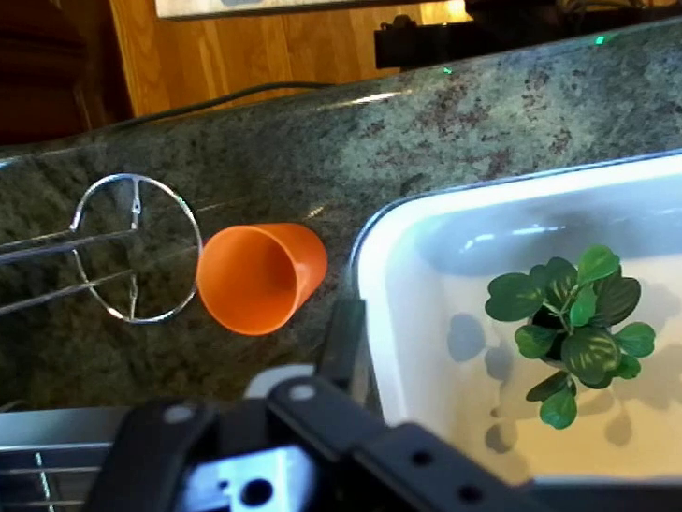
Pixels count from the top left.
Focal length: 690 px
Operator: Tell me the distance from the camera to the plant at (587, 354).
a) 37.7 centimetres
b) 25.1 centimetres
c) 16.7 centimetres
d) 56.7 centimetres
Robot: d)
Operator: what depth is point (105, 68) at
a) 103.0 centimetres
b) 162.1 centimetres
Robot: b)
Operator: Measure how much further back point (656, 367) is relative to point (123, 462).
a) 58.7 centimetres
b) 24.6 centimetres
c) 38.0 centimetres
d) 15.9 centimetres
Robot: a)
Operator: At what distance from the camera does point (326, 237) appear?
a) 100.0 centimetres
b) 54.4 centimetres
Robot: b)
Operator: Which of these is closer to the viewer: point (465, 122) or point (323, 36)?
a) point (323, 36)
b) point (465, 122)
Robot: b)
Operator: Estimate how far the plant at (587, 354) lies from point (656, 367) in the physical scene.
a) 7.8 centimetres
b) 11.6 centimetres
c) 5.2 centimetres
d) 17.3 centimetres
Robot: d)
Operator: Is distance camera to point (8, 275) smaller than 30 centimetres?
a) No
b) Yes
Robot: a)
Operator: Checking: how far is point (123, 462) from point (465, 122)?
a) 42.7 centimetres
b) 21.3 centimetres
Robot: a)
